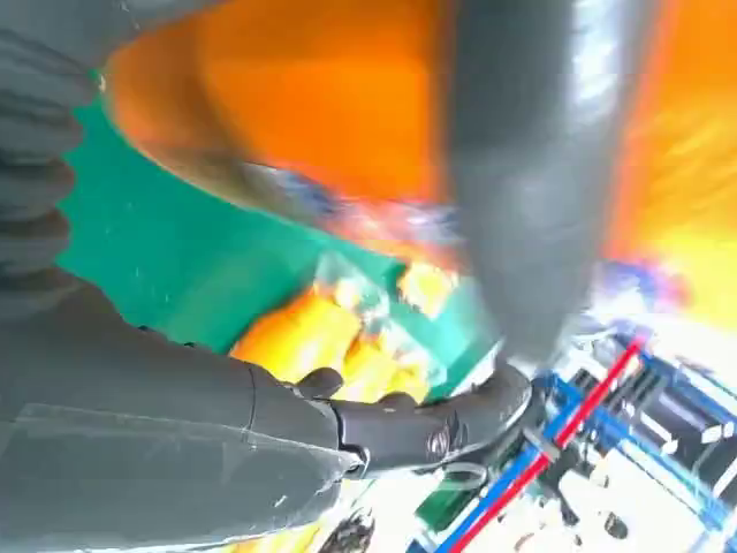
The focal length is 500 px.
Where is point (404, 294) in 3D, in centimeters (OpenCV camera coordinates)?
(4.0, 1.9, 53.6)

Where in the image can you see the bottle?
(319, 92)

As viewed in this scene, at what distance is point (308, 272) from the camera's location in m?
0.45

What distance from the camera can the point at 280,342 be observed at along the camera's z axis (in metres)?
0.42

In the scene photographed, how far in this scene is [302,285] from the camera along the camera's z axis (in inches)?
17.87

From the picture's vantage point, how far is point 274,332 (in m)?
0.43

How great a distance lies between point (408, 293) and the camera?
0.53 meters

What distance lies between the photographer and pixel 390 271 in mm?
530

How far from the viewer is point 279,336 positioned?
42.6 centimetres

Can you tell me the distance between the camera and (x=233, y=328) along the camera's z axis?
42.3 centimetres
